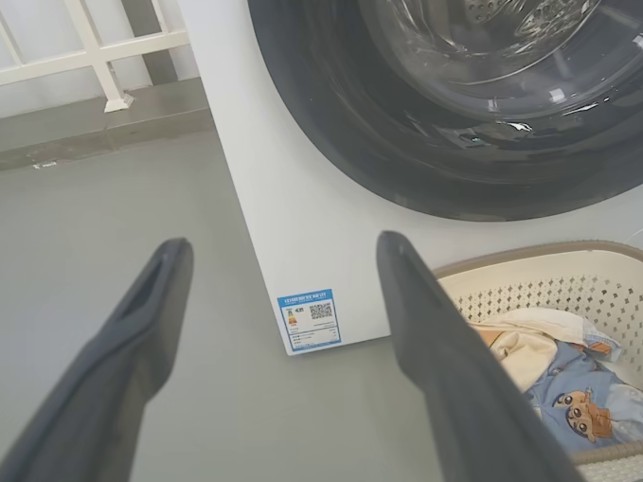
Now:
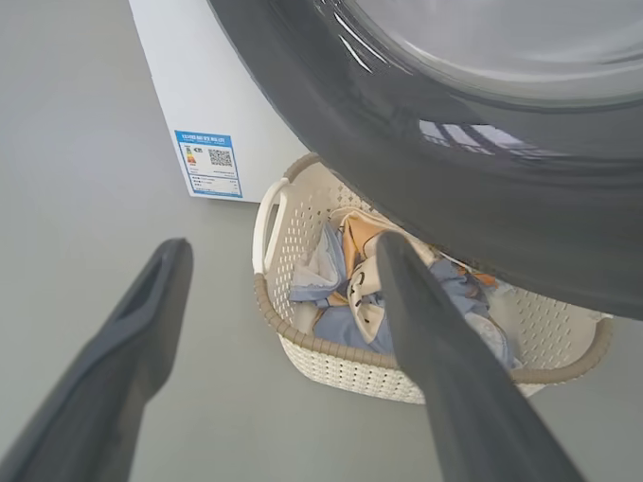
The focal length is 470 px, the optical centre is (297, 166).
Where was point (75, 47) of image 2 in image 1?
[100, 245]
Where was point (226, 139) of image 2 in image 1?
[328, 292]
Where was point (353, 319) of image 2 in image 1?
hidden
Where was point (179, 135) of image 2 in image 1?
[281, 301]
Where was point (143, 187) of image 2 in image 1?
[235, 364]
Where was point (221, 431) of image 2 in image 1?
out of view
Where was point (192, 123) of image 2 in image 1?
[294, 286]
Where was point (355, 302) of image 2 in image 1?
hidden
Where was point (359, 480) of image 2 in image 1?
out of view
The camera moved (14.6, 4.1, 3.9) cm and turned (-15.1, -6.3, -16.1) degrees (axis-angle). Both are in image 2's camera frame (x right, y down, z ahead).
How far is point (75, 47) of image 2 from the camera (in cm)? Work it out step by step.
Match in image 1: (100, 245)
Lens distortion: small
Corrected for the turn = (100, 245) rotated by (15.1, 6.3, 16.1) degrees = (161, 72)
Parallax in x = 161 − 75 = 86 px
Pixels from centre = 161 − 297 = -136 px
Depth = (focal length × move right − pixels from centre × move ahead) / parallax = (470 × 14.6 − (-136) × 3.9) / 86 = (6862 − (-530.4)) / 86 = 7392.4 / 86 = 86.0 cm
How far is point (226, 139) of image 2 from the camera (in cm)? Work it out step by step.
Match in image 1: (328, 292)
Lens distortion: small
Corrected for the turn = (328, 292) rotated by (15.1, 6.3, 16.1) degrees = (360, 178)
Parallax in x = 360 − 226 = 134 px
Pixels from centre = 360 − 297 = 63 px
Depth = (focal length × move right − pixels from centre × move ahead) / parallax = (470 × 14.6 − 63 × 3.9) / 134 = (6862 − 245.7) / 134 = 6616.3 / 134 = 49.4 cm
